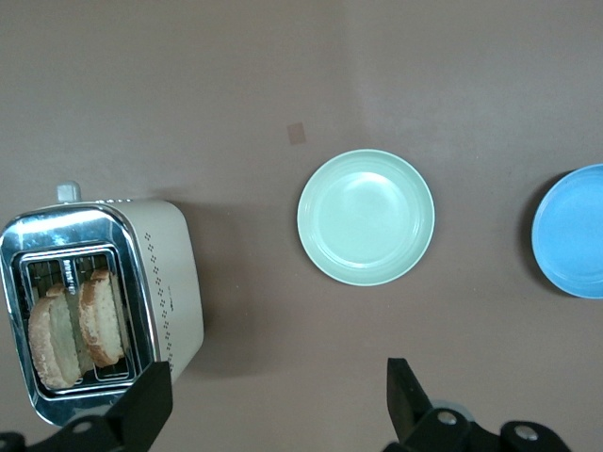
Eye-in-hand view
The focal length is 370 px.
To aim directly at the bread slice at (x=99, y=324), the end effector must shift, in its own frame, down.
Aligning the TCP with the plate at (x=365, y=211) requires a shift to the right.
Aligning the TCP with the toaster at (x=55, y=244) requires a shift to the left.
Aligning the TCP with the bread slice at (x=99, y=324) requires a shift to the left.
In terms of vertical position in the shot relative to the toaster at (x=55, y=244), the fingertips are further down.
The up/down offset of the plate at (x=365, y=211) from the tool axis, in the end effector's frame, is 2 inches up.
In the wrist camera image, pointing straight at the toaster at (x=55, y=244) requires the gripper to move up.
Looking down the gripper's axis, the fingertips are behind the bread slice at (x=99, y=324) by 7 inches.
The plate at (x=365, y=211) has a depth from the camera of 22 inches.
